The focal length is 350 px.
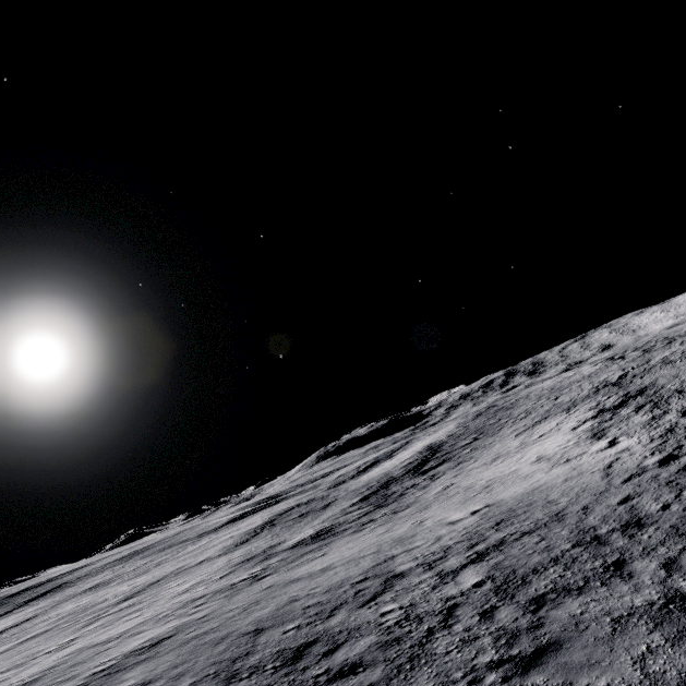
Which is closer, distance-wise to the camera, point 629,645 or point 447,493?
point 629,645

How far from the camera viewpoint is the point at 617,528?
32.7ft

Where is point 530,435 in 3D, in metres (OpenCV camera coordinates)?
(15.48, 7.82, 28.81)

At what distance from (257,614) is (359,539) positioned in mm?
7042

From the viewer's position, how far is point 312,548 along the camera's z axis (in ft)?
67.4

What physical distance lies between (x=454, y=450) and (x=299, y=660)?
29.3m

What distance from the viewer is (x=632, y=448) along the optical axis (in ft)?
51.8

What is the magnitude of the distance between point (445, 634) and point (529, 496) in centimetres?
918

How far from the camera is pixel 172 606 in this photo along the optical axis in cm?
1841

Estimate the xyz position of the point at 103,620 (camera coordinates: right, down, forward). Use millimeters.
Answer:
(-15008, 17454, 21784)

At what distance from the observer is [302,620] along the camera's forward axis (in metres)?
11.4

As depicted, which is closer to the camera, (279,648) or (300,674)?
(300,674)

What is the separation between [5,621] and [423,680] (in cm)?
6085

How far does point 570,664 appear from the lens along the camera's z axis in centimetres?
609

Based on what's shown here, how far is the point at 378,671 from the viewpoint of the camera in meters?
7.63

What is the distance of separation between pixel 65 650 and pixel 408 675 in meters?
20.5

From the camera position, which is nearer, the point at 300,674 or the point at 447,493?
the point at 300,674

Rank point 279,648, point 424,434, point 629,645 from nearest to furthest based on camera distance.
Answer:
point 629,645 → point 279,648 → point 424,434

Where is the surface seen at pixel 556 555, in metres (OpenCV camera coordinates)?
(5.96, 5.98, 9.73)

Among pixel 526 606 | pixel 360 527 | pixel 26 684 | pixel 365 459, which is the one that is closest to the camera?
pixel 526 606

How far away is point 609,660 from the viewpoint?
5919 millimetres

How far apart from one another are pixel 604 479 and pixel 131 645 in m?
20.5

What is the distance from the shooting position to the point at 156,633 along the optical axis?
591 inches
